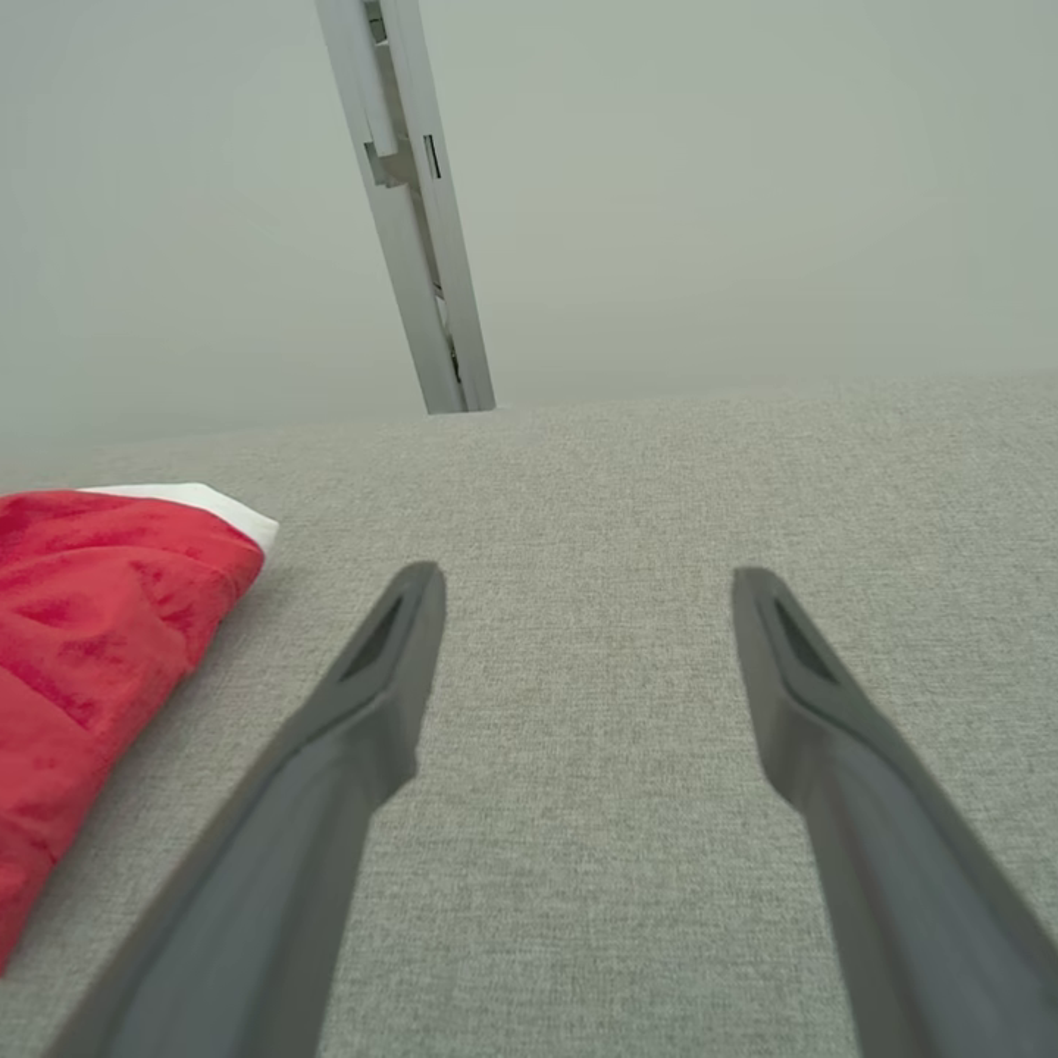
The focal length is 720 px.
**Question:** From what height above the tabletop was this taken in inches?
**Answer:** 7.3

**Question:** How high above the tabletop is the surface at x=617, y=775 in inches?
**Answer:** 0.0

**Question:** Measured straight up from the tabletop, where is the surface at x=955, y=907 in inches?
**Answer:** 4.7

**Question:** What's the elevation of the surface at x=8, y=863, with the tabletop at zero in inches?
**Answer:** 0.7

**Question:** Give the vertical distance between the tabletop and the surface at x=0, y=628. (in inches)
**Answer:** 2.0

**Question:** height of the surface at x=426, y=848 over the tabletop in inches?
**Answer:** 0.0

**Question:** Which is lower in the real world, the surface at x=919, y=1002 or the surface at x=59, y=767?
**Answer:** surface at x=59, y=767

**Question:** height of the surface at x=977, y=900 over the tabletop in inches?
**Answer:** 4.8

